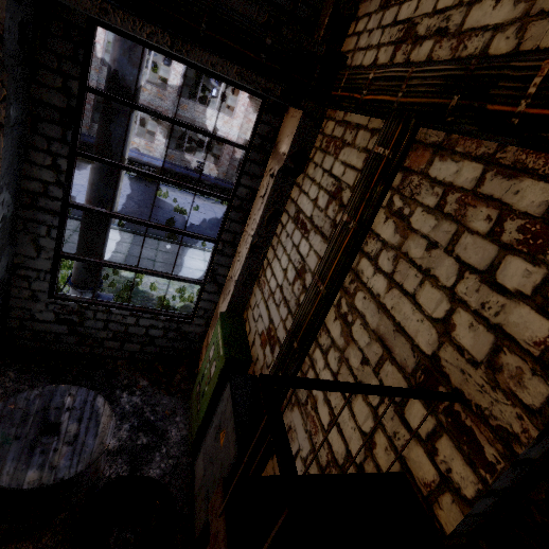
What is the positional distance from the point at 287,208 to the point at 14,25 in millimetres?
4453

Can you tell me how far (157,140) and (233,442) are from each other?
76.3 ft

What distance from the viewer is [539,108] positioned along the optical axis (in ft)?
6.65

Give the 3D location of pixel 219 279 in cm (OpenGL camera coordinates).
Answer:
(-121, -9, -777)

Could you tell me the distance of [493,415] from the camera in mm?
2030

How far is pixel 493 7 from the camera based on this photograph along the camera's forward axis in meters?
2.65

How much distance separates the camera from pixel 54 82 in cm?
546

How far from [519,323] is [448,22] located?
3.02 meters

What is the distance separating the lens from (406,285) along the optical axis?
296 centimetres

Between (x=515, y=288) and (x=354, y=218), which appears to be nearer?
(x=515, y=288)

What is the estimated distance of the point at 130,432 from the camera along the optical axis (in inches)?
269

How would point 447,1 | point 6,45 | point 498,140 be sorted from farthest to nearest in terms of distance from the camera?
point 6,45, point 447,1, point 498,140

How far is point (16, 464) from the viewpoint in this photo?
4445mm

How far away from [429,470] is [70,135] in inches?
267

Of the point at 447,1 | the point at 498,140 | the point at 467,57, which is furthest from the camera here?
the point at 447,1

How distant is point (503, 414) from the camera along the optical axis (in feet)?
6.48

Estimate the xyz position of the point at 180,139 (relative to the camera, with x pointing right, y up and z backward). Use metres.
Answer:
(-9.05, 13.23, -33.34)

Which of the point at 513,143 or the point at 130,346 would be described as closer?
the point at 513,143

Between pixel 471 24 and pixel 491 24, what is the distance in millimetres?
269

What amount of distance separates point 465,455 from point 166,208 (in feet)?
63.0

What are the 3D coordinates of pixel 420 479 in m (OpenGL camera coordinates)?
(1.06, -1.48, -2.44)

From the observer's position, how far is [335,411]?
357 centimetres
